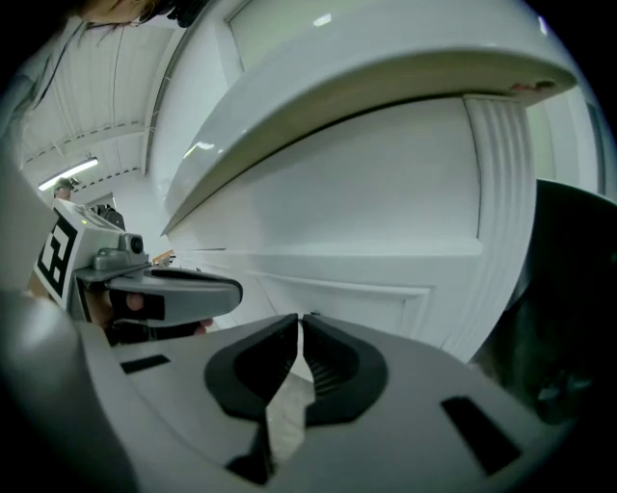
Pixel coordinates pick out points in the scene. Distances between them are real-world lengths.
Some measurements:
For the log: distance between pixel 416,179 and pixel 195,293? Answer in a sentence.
The distance separating pixel 416,179 and pixel 195,293 is roughly 16.6 cm.
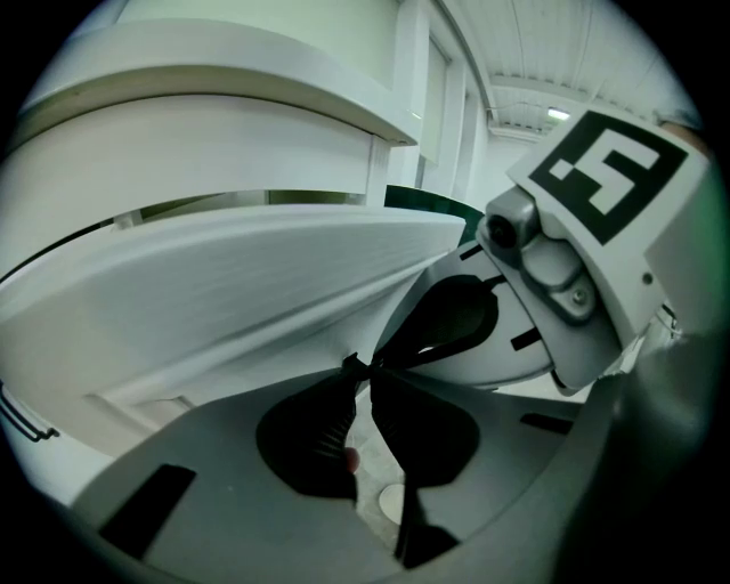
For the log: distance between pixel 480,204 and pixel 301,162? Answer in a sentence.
The distance separating pixel 480,204 and pixel 301,162 is roughly 380.5 cm.
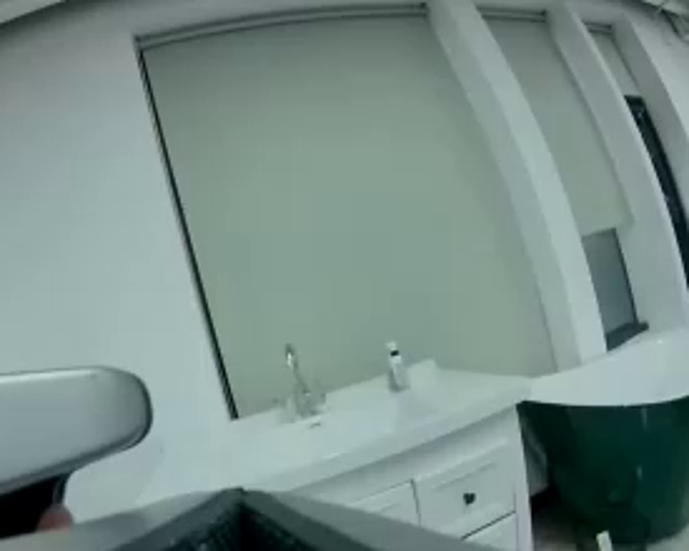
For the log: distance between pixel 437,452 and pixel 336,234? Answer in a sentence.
The distance separating pixel 437,452 and pixel 336,234 is roughly 90.7 cm.
